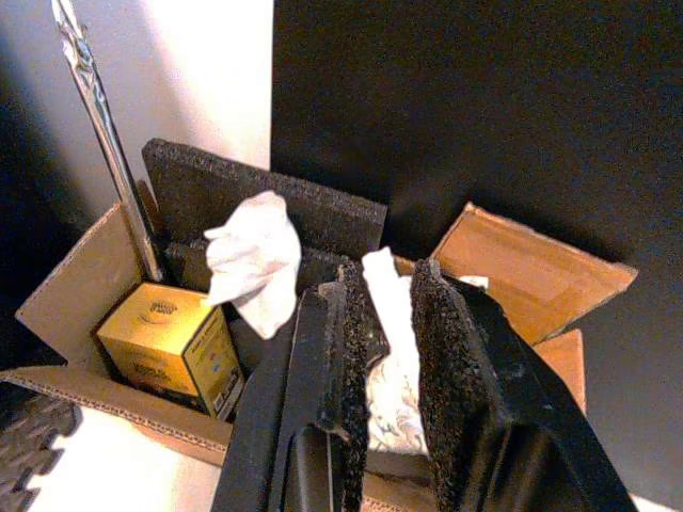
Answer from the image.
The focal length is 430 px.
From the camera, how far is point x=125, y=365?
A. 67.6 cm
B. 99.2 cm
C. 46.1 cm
C
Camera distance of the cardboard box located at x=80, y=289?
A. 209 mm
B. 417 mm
B
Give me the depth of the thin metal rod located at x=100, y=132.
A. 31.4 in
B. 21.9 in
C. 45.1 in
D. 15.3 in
D
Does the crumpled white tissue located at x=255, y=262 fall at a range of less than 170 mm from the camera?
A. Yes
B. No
B
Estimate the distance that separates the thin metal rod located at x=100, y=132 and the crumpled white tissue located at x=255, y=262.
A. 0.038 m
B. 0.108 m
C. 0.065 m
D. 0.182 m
D
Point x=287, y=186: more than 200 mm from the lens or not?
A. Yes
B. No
A
